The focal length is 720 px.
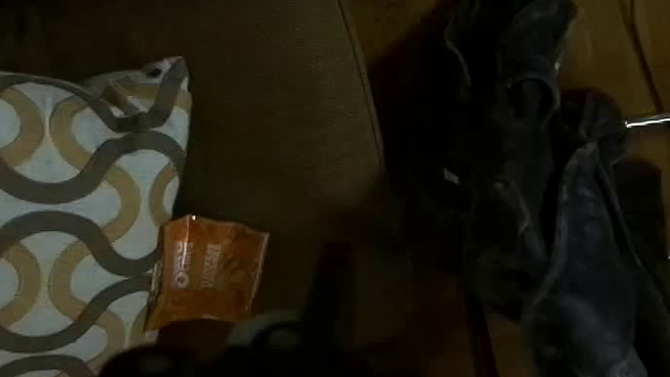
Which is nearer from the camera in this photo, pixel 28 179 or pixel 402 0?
pixel 28 179

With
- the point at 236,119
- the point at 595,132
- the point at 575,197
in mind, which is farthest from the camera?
the point at 595,132

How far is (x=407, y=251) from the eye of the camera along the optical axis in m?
0.973

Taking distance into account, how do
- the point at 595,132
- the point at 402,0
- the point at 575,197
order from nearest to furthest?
the point at 575,197
the point at 595,132
the point at 402,0

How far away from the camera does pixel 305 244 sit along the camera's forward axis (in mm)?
919

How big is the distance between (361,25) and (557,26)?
343 mm

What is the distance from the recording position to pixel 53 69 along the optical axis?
91.0cm

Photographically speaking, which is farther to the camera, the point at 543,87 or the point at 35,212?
the point at 543,87

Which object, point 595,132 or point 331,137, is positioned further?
point 595,132

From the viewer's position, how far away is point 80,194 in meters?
0.794

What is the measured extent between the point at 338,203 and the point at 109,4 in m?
0.362

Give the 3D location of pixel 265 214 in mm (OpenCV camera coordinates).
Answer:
(-84, 33, 909)

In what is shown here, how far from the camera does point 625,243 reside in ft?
3.412

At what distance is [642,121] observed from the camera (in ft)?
4.097

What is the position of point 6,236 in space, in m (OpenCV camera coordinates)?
(-0.331, 0.049, 0.769)

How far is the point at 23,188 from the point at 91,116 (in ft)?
0.340

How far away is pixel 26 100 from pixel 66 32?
0.151 meters

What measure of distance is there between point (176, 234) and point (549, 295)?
0.467 meters

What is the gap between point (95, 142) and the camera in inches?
31.58

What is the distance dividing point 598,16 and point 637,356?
0.720 metres

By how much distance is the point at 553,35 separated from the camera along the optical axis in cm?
119.2

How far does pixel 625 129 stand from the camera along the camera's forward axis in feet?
3.889

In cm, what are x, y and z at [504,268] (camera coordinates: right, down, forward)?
(16.1, 7.6, 66.6)
